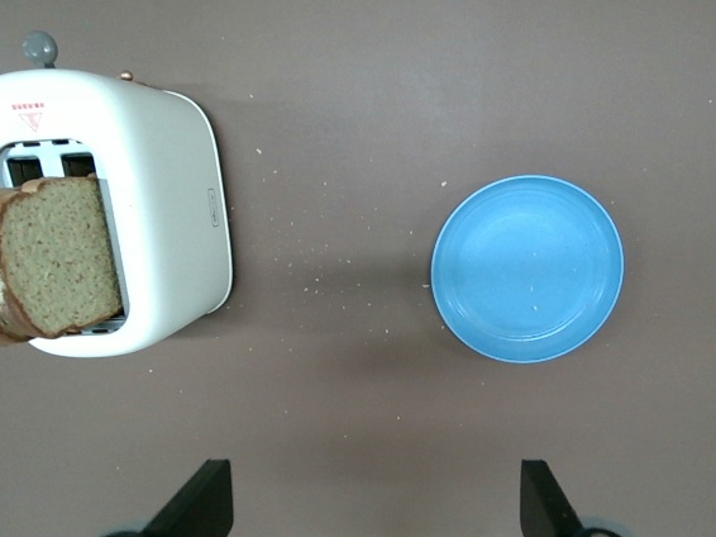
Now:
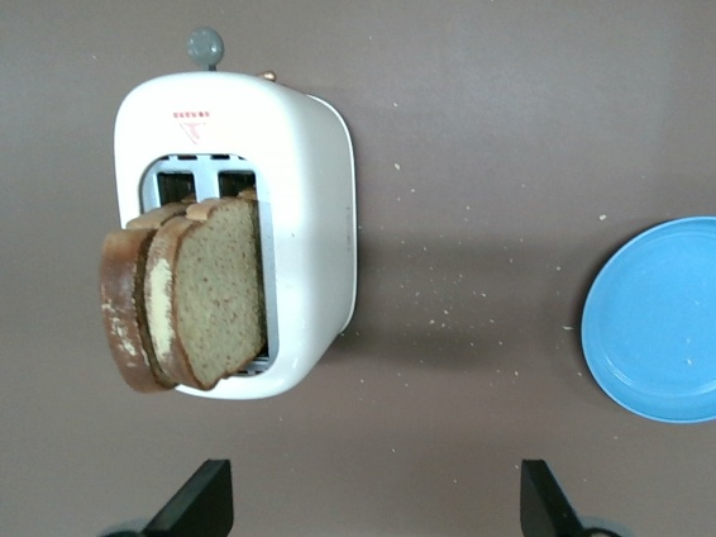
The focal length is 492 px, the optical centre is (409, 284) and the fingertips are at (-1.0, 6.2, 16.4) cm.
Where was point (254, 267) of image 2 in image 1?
[103, 237]
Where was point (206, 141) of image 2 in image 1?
[45, 128]
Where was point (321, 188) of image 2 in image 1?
[162, 166]
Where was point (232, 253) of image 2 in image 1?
[72, 223]
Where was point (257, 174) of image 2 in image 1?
[94, 155]
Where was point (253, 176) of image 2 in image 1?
[92, 158]
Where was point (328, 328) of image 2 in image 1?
[193, 294]
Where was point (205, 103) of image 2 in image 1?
[40, 95]
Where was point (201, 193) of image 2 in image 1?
[47, 174]
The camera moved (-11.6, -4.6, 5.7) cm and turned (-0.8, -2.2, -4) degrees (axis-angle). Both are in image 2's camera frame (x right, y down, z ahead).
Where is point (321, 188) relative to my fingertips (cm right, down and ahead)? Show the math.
In image 1: (162, 166)
Lens distortion: small
Corrected for the turn = (162, 166) rotated by (0.8, 2.2, 4) degrees = (193, 145)
Shift in x = 193 - 321 = -128 px
Pixels from centre = 193 - 409 = -216 px
Depth = (focal length * move right - pixels from centre * move ahead) / shift = (492 * (-11.6) - (-216) * 5.7) / (-128) = (-5707.2 - (-1231.2)) / (-128) = -4476 / (-128) = 35.0 cm
Right of the camera = (x - centre x) * depth / focal length = (321 - 409) * 35.0 / 492 = -6.3 cm
Down from the camera = (y - centre y) * depth / focal length = (188 - 284) * 35.0 / 492 = -6.8 cm
Offset = (right, down, depth) - fingertips = (-6.3, -6.8, 35.0) - (-1.0, 6.2, 16.4) = (-5.3, -13.0, 18.6) cm
Between the fingers? no
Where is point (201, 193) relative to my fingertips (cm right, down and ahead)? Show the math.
In image 1: (47, 174)
Lens distortion: small
Corrected for the turn = (47, 174) rotated by (0.8, 2.2, 4) degrees = (83, 146)
Shift in x = 83 - 201 = -118 px
Pixels from centre = 83 - 409 = -326 px
Depth = (focal length * move right - pixels from centre * move ahead) / shift = (492 * (-11.6) - (-326) * 5.7) / (-118) = (-5707.2 - (-1858.2)) / (-118) = -3849 / (-118) = 32.6 cm
Right of the camera = (x - centre x) * depth / focal length = (201 - 409) * 32.6 / 492 = -13.8 cm
Down from the camera = (y - centre y) * depth / focal length = (193 - 284) * 32.6 / 492 = -6.0 cm
Offset = (right, down, depth) - fingertips = (-13.8, -6.0, 32.6) - (-1.0, 6.2, 16.4) = (-12.8, -12.2, 16.2) cm
Between the fingers? no
